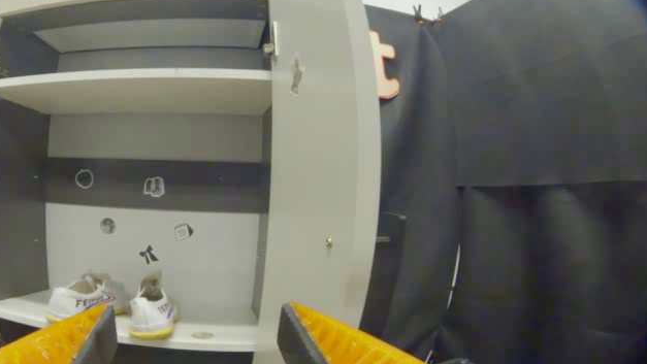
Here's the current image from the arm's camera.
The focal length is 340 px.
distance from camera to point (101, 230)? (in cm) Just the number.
60.4
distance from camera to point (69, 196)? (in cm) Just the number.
57.6
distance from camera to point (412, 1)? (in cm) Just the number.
120.8
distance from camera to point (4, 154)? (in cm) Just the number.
37.8
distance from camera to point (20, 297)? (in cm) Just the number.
40.3
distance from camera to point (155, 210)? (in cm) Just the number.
64.6
